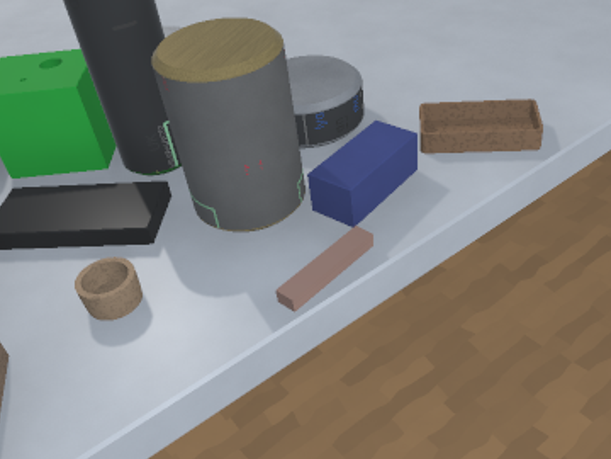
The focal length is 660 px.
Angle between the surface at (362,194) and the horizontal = 89°
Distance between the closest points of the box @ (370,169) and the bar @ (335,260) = 0.8 cm
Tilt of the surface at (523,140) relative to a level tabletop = 88°
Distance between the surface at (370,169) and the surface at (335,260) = 6.6 cm
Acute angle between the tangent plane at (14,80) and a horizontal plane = 0°
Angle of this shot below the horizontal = 39°
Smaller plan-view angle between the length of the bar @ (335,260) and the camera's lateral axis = 46°
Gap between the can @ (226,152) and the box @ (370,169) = 0.8 cm
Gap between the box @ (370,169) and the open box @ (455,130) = 2.0 cm
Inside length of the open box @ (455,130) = 7.8 cm
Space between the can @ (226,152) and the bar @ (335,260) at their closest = 4.5 cm
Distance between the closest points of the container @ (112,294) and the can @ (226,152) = 5.8 cm
